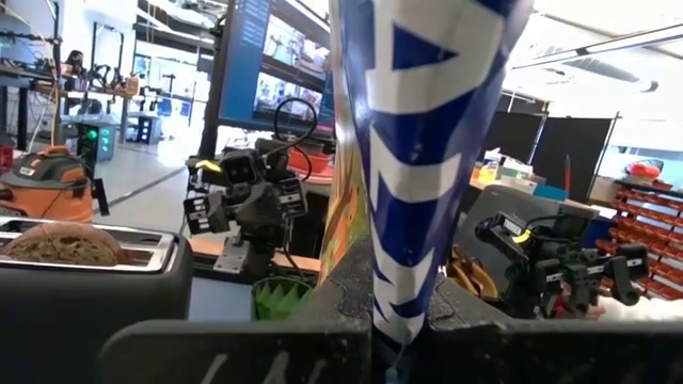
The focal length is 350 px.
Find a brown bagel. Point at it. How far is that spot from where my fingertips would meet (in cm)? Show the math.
Where the fingertips would meet: pixel (376, 255), depth: about 11.0 cm
Brown bagel: pixel (60, 243), depth: about 29.2 cm
Ahead = object depth - fingertip depth = 29.2 - 11.0 = 18.2 cm
Right of the fingertips: about -25.3 cm
Down from the fingertips: about 2.2 cm
Straight-line distance = sqrt(ahead^2 + right^2 + down^2) = sqrt(18.2^2 + (-25.3)^2 + 2.2^2) = 31.2 cm
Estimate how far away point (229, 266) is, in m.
0.69
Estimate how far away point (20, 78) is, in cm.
306.3
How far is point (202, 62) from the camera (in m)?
4.71
